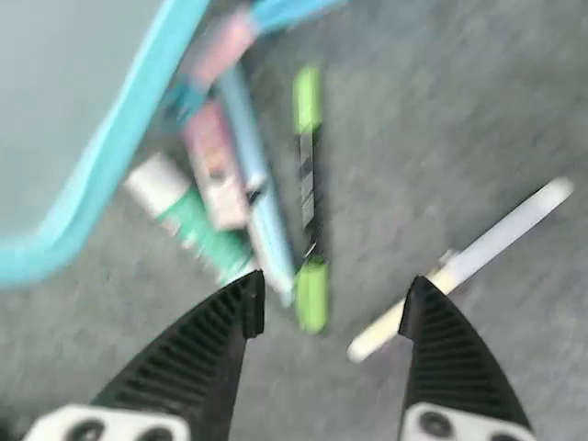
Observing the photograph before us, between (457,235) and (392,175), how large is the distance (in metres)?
0.050

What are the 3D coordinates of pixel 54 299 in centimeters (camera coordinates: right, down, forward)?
(-14.0, 4.5, 23.5)

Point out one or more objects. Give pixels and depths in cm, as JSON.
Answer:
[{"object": "pale blue pen", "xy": [266, 216], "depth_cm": 21.4}, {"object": "green highlighter", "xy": [308, 197], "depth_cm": 21.5}, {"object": "white pen", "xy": [469, 262], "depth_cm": 22.6}]

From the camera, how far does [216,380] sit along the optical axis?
91 mm

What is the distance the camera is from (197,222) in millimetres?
202

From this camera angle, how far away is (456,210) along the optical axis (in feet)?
0.719

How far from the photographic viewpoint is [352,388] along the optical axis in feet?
0.854

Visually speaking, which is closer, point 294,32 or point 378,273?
point 294,32

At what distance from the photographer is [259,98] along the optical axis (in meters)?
0.197

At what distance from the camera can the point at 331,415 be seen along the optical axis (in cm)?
26.9

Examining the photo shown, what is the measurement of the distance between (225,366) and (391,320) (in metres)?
0.155

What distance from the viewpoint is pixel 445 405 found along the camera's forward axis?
0.081 meters

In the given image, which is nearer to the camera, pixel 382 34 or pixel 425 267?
pixel 382 34

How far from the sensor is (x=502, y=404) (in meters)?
0.080

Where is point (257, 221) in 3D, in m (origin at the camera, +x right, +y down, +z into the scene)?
(-0.023, 0.001, 0.215)

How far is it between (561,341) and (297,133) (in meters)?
0.201

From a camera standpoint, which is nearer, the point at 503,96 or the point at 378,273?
the point at 503,96

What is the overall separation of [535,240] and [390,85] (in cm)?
11.6
